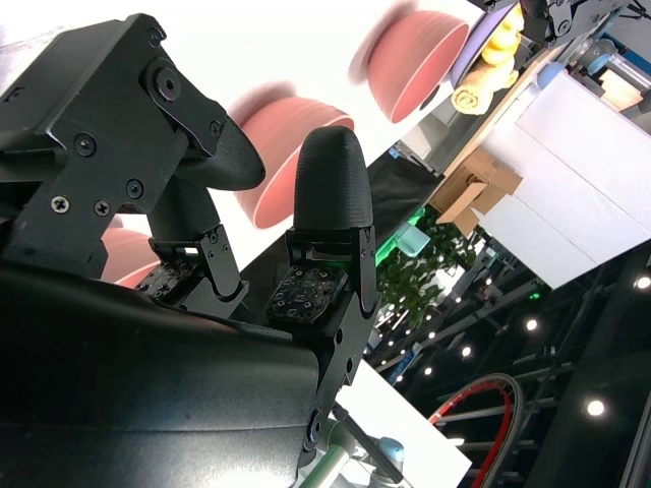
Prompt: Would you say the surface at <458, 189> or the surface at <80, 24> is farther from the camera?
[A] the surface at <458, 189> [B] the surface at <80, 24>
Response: A

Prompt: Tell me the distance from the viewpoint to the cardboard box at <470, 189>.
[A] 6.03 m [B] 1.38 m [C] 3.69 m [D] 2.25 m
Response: D

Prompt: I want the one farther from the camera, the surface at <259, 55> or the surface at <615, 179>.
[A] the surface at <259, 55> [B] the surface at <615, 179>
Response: B

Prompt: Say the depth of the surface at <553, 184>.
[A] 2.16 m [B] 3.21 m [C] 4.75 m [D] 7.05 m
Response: A

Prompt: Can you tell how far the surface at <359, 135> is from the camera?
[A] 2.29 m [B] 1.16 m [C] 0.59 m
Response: C

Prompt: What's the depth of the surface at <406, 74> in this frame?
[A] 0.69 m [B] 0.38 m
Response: B

